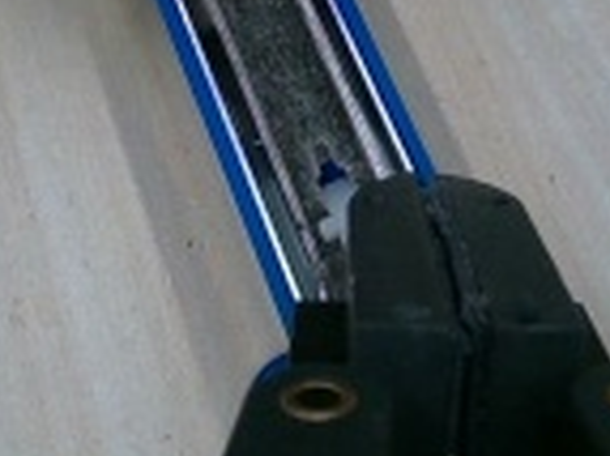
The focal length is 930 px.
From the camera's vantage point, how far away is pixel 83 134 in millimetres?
162

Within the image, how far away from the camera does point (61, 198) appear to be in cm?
15.9

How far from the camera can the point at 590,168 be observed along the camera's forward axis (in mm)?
150

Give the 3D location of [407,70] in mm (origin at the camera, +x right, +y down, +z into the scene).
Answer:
(18, -27, 159)

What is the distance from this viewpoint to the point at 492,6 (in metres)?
0.16

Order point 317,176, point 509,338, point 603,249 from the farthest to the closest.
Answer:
point 603,249 > point 317,176 > point 509,338

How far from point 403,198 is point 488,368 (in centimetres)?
2.5

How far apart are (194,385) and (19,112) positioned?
0.192 feet

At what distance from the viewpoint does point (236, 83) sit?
4.52 inches

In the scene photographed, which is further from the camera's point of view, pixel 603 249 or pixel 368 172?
pixel 603 249

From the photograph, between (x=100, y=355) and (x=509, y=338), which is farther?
(x=100, y=355)

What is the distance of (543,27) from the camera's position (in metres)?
0.16

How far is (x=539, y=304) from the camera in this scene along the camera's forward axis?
7.9cm

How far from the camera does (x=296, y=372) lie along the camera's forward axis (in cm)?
7.4

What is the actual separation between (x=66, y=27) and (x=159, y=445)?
7.7cm

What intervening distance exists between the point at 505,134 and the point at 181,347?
6.4 cm

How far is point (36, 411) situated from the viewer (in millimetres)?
148

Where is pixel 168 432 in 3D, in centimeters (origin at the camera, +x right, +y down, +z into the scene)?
(-2.1, 3.1, 14.5)

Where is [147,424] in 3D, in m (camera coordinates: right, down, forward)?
(-0.024, 0.030, 0.146)

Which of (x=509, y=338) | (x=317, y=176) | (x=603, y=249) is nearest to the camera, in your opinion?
(x=509, y=338)

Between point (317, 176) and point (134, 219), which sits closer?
point (317, 176)

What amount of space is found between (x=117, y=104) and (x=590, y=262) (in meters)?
0.08
